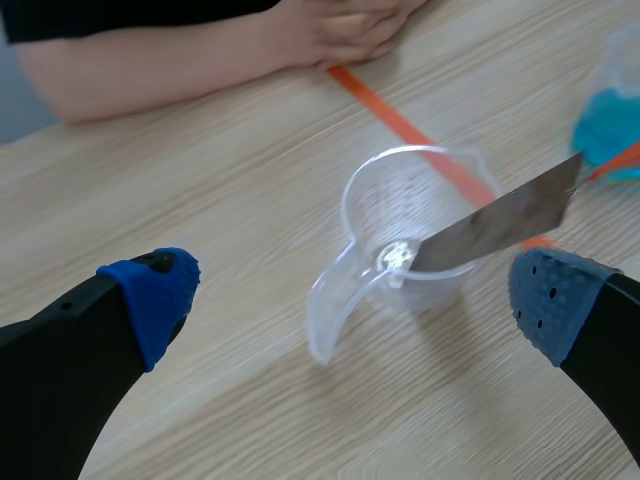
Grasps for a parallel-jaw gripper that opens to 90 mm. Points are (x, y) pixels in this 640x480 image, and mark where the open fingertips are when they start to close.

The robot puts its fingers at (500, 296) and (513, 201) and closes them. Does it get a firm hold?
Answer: No

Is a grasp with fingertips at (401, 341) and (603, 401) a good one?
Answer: No

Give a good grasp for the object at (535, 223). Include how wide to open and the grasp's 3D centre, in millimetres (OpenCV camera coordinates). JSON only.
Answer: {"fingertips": [[428, 207], [597, 234]], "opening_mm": 77, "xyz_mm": [90, -13, 190]}

